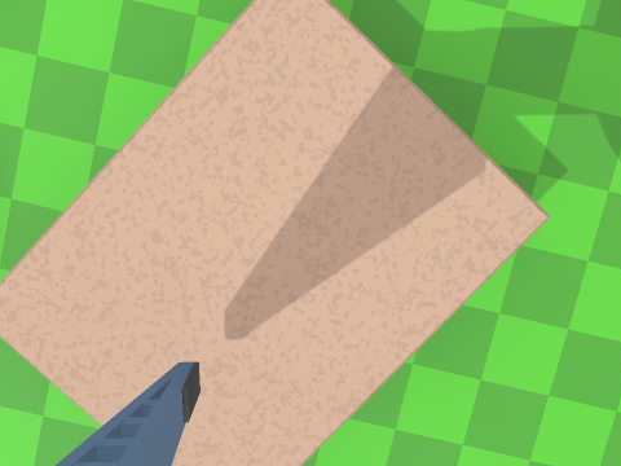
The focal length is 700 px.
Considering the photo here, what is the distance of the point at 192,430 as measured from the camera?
0.168 meters

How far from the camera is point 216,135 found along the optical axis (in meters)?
0.159

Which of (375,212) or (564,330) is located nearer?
(375,212)

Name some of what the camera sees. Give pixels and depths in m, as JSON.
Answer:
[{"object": "box", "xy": [265, 242], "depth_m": 0.162}]

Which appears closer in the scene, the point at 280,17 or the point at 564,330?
the point at 280,17

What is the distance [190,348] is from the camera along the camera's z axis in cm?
16.5

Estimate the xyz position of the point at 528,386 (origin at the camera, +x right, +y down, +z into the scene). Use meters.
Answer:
(0.059, 0.041, 0.188)

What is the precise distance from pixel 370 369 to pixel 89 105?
0.319 feet

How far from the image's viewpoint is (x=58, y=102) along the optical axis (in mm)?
180

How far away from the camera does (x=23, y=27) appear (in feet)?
0.582

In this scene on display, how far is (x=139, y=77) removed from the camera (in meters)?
0.179

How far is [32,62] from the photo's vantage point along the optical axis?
0.586 ft

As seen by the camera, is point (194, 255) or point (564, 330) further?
point (564, 330)

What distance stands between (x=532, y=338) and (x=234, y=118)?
0.320ft

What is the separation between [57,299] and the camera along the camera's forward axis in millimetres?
164

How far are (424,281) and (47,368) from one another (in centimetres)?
9.2

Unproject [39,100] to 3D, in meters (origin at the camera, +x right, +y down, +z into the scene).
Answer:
(-0.070, -0.034, 0.180)

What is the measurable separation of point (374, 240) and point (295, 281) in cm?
2.1
